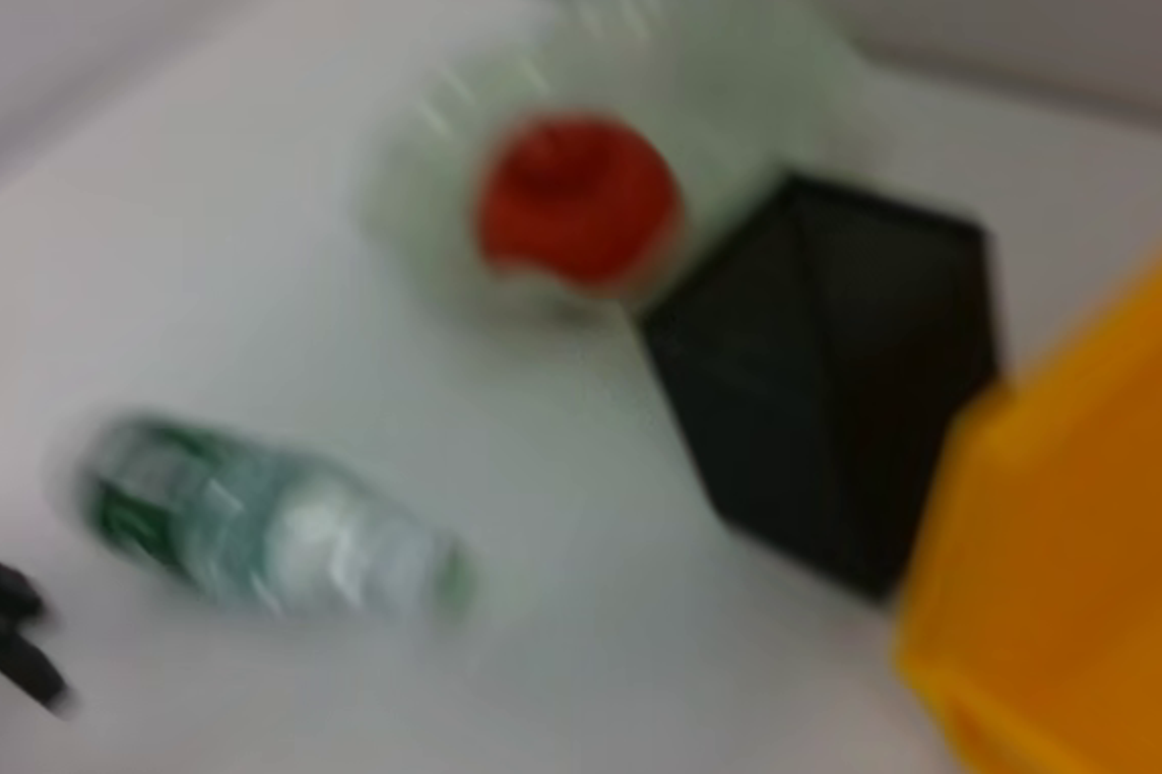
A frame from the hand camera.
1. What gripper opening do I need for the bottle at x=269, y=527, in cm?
5.9 cm
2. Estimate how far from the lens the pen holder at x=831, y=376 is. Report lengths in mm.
316 mm
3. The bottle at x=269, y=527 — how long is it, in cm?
14.7 cm
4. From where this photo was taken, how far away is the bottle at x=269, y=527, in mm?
411 mm
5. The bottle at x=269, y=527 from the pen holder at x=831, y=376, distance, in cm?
19.8 cm
